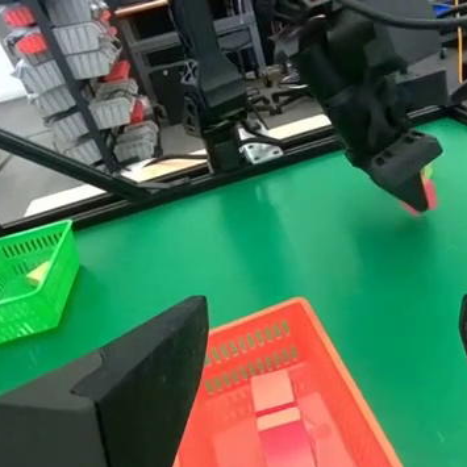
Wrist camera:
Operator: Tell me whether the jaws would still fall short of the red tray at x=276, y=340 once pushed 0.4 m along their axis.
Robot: nope
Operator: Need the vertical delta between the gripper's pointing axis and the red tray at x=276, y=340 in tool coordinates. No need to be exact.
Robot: down 0.13 m
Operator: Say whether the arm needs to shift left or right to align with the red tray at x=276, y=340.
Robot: left
